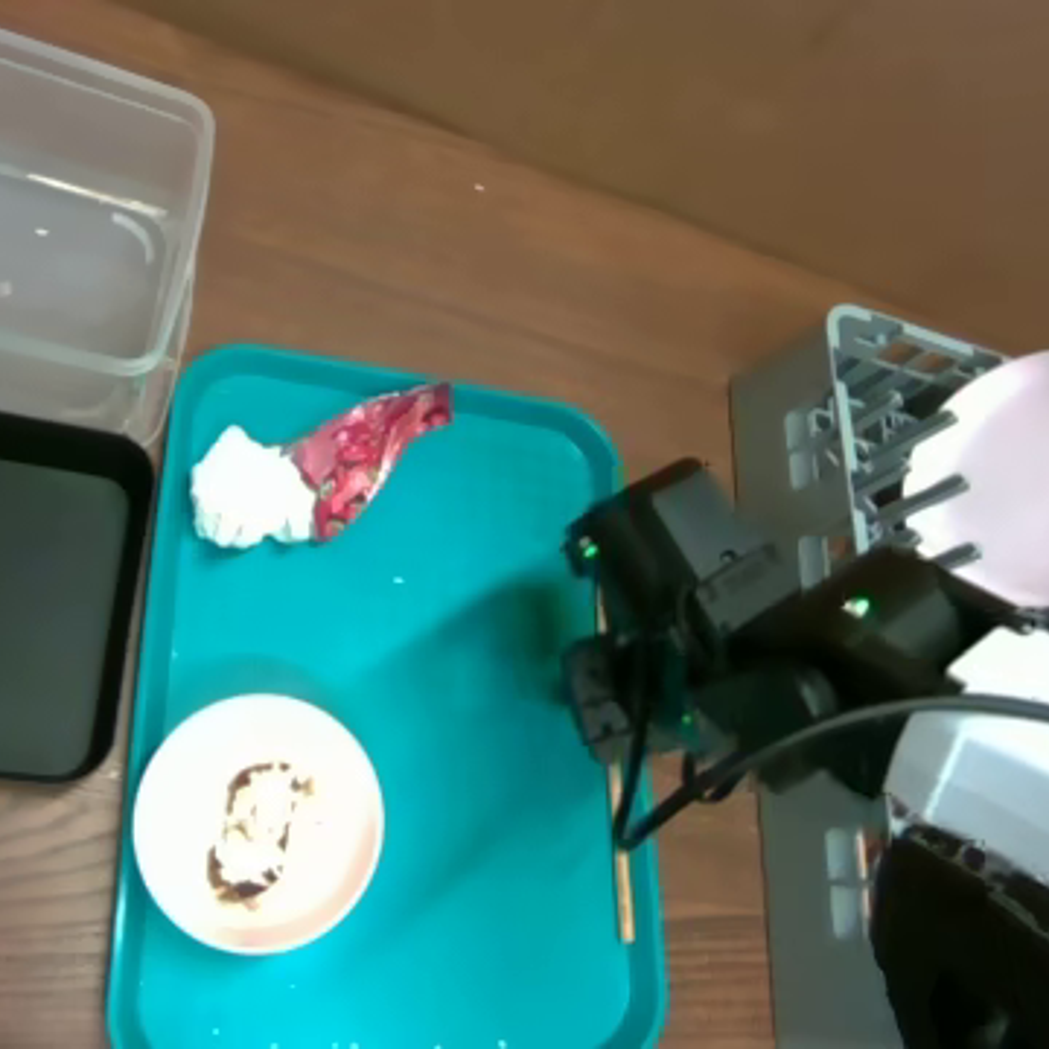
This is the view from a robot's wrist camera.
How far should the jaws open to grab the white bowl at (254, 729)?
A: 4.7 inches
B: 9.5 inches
A
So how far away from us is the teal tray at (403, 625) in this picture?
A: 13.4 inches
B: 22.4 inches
B
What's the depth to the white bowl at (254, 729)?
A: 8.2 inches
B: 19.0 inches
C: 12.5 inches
B
